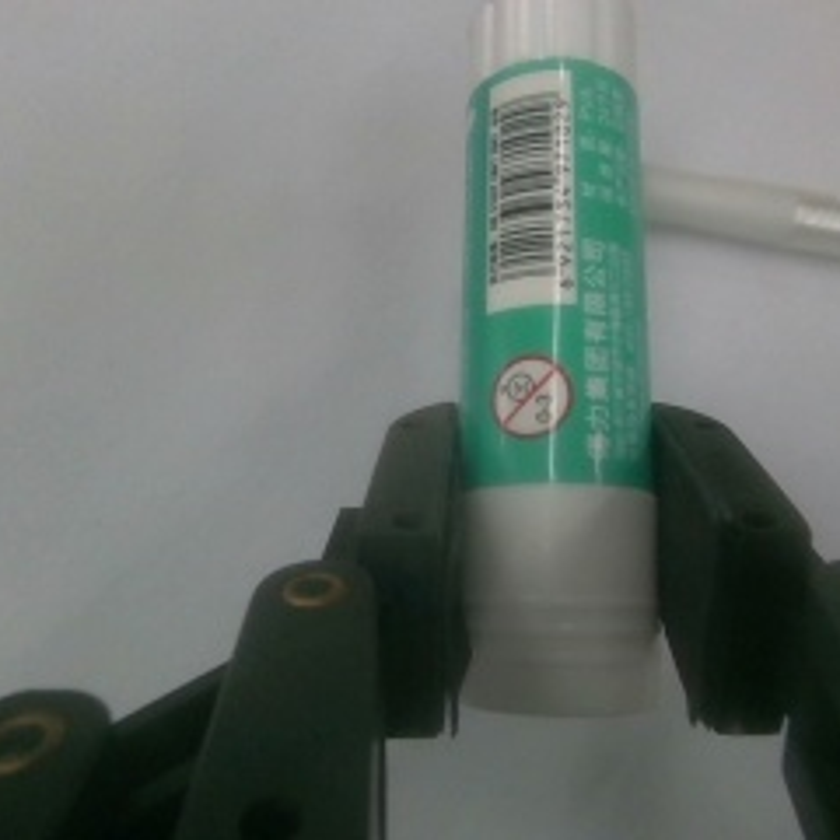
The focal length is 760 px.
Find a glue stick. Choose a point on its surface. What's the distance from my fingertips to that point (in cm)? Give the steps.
Where the fingertips would meet: at (548, 463), depth ≈ 11.2 cm
Glue stick: at (554, 351), depth ≈ 7.8 cm
Ahead = object depth - fingertip depth = 7.8 - 11.2 = -3.4 cm
Right of the fingertips ≈ -0.3 cm
Down from the fingertips ≈ -1.4 cm
Straight-line distance = √(ahead² + right² + down²) = √((-3.4)² + (-0.3)² + (-1.4)²) = 3.7 cm
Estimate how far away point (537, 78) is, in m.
0.087
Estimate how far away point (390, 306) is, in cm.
14.9
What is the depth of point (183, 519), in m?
0.136
